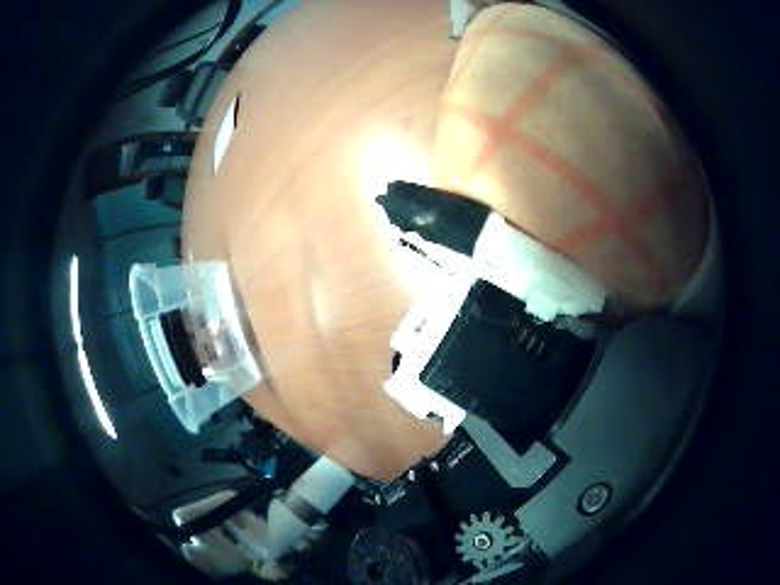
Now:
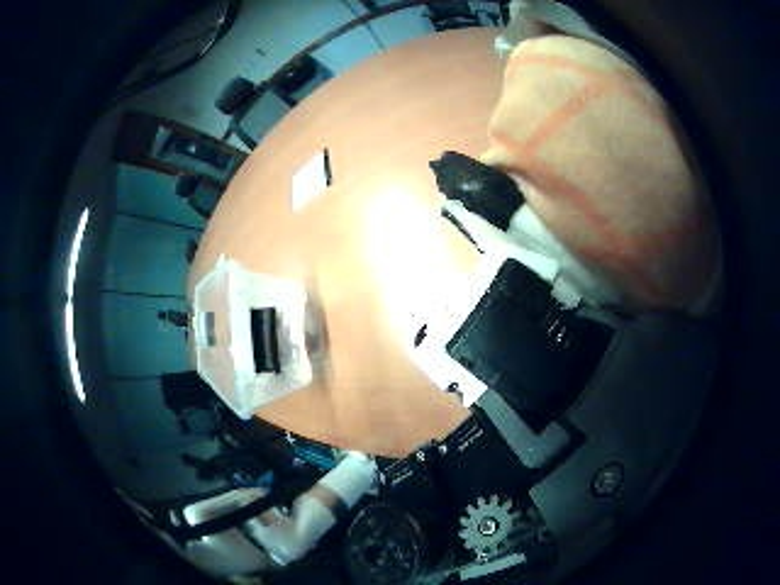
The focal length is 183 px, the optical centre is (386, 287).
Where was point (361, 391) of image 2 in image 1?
[300, 402]
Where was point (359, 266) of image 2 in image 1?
[251, 227]
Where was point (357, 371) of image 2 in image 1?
[287, 378]
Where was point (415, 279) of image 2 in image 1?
[309, 230]
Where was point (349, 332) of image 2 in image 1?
[265, 327]
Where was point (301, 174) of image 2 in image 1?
[219, 131]
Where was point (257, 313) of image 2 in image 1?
[165, 320]
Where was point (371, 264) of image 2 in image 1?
[260, 219]
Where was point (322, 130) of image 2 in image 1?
[241, 77]
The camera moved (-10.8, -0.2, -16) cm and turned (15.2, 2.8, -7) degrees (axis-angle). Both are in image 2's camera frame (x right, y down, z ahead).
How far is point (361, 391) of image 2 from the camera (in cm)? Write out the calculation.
In image 1: (300, 402)
Lens distortion: too large to triangulate
Depth by eye ~ 32.6 cm
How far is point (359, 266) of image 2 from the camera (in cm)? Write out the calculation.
In image 1: (251, 227)
Lens distortion: too large to triangulate
Depth by eye ~ 34.5 cm
